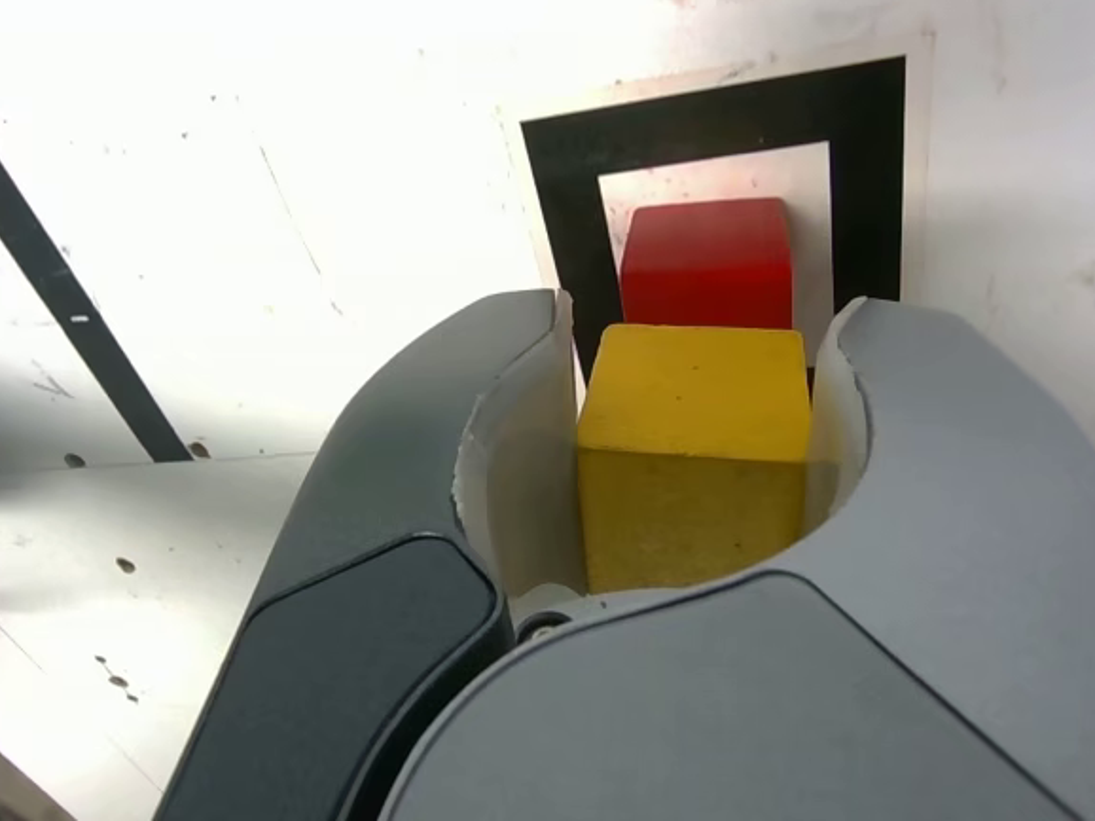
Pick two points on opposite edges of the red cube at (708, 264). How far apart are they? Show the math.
Physical span ≈ 3.9 cm
Opposite edges: (622, 264), (790, 264)
Span in the image = 790 − 622 = 168 px
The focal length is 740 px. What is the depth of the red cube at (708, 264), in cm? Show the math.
Depth = focal length × physical span ÷ span in the image = 740 × 3.9 ÷ 168 = 17.2 cm
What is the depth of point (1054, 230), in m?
0.194
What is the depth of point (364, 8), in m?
0.190
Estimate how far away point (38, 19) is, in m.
0.206
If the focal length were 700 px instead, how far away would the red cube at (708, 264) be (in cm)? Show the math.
Depth = focal length × physical span ÷ span in the image = 700 × 3.9 ÷ 168 = 16.2 cm
